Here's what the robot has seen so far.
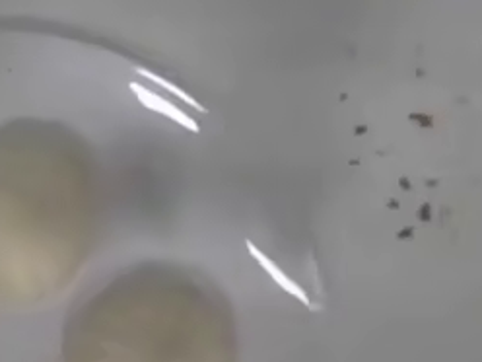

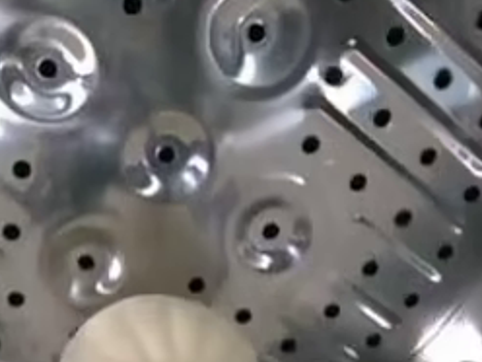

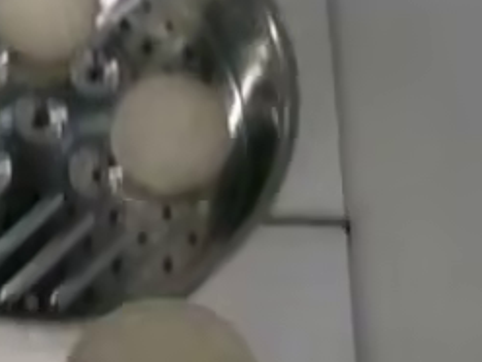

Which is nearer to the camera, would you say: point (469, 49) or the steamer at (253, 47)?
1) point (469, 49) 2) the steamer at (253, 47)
2
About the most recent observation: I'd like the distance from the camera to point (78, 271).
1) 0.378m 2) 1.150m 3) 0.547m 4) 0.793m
1
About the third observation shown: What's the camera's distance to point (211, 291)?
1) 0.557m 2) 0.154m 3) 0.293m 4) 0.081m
1
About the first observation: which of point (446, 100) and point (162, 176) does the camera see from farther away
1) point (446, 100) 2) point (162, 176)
1
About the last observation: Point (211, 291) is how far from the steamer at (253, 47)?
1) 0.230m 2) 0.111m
1
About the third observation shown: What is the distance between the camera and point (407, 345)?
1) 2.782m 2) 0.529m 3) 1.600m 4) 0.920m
2
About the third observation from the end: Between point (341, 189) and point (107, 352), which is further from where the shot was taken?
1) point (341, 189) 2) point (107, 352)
1
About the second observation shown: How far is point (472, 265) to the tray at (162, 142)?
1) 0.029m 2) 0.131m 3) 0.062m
2
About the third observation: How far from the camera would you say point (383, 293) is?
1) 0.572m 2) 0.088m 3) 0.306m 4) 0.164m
1
